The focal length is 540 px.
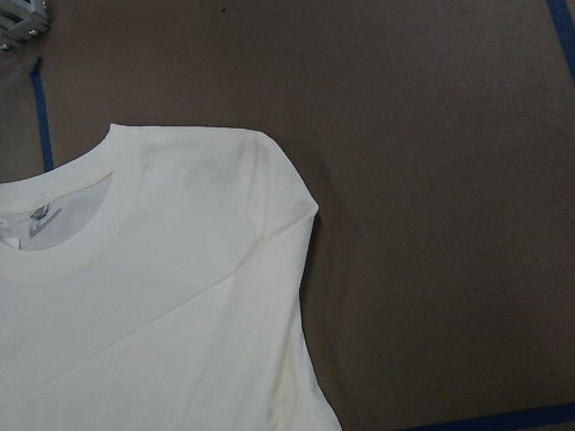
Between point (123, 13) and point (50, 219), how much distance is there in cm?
18.1

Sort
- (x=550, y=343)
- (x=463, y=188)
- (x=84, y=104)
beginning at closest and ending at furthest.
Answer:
(x=550, y=343), (x=463, y=188), (x=84, y=104)

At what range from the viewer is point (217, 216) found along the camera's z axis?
0.393 m

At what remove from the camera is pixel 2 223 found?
46.9cm

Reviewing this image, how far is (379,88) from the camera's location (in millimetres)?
357

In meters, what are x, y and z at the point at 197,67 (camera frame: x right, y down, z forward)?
(-0.069, -0.114, 0.413)

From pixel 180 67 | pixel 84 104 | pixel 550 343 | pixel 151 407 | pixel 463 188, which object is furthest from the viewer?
pixel 84 104

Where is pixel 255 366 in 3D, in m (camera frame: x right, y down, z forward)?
(-0.021, 0.102, 0.363)

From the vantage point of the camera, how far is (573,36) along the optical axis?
1.036 ft

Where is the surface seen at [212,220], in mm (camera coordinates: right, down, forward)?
(-55, 4, 394)

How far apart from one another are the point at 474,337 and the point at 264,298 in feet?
0.450

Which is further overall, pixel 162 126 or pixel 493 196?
pixel 162 126

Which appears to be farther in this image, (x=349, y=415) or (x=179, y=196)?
(x=179, y=196)

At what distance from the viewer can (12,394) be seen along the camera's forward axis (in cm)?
44.4

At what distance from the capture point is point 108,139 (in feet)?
1.431

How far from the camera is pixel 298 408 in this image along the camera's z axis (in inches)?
13.66

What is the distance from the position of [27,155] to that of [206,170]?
0.588 ft

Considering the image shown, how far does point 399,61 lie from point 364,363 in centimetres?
19.9

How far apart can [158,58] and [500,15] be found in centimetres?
25.5

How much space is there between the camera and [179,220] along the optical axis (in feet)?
1.327

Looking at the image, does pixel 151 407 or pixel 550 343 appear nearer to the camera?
pixel 550 343

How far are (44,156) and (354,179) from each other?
27.3cm

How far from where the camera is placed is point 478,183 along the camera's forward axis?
0.328 m
